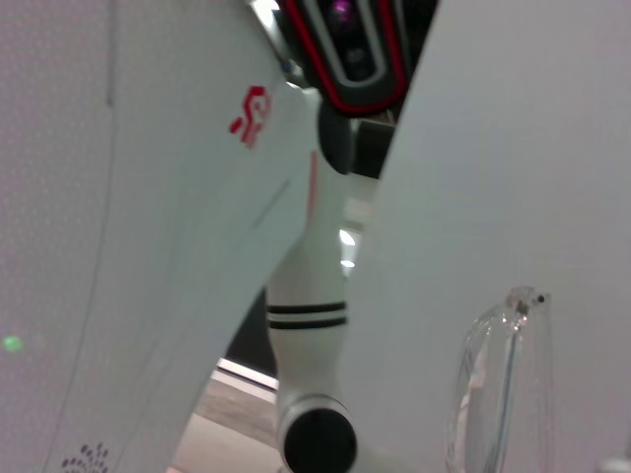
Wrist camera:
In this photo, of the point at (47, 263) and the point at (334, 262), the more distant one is the point at (334, 262).
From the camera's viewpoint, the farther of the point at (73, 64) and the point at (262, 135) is the point at (262, 135).
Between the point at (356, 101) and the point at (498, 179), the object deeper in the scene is the point at (498, 179).
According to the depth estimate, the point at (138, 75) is 0.208 m from the camera.
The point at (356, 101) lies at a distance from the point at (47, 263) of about 0.186 m.
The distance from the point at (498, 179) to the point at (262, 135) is 0.637 m.
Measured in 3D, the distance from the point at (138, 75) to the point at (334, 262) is 0.287 m.
